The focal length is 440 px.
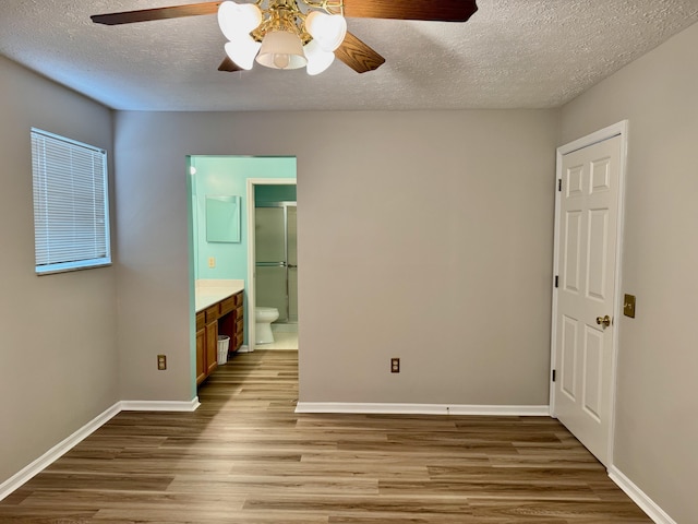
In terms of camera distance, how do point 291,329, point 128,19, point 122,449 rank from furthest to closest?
point 291,329 > point 122,449 > point 128,19

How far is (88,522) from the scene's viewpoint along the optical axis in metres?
2.21

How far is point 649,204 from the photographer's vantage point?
229 cm

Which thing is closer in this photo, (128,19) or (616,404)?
(128,19)

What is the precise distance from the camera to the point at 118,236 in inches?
136

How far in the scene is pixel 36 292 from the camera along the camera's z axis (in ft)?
8.61

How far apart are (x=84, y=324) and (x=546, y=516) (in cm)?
313

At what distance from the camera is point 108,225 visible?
3385 mm

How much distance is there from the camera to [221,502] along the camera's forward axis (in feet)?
7.76

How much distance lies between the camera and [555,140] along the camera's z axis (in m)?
3.34

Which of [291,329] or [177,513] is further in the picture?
[291,329]

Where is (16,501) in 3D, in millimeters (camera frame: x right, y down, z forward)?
(-1789, 1290, 2359)

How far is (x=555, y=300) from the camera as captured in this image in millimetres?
3363

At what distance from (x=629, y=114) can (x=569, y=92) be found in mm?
586

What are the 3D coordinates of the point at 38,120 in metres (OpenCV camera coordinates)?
(-1.88, -0.86, 2.65)

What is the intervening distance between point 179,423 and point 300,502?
1422 mm

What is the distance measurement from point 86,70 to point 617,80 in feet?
10.1

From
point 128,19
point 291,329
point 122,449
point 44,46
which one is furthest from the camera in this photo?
point 291,329

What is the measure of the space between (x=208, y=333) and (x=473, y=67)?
10.3 feet

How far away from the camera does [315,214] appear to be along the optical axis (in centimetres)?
345

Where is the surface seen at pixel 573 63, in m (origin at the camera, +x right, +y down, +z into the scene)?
(1.25, -1.10, 2.44)

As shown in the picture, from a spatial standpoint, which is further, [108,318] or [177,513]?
[108,318]

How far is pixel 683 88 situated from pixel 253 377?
12.8ft
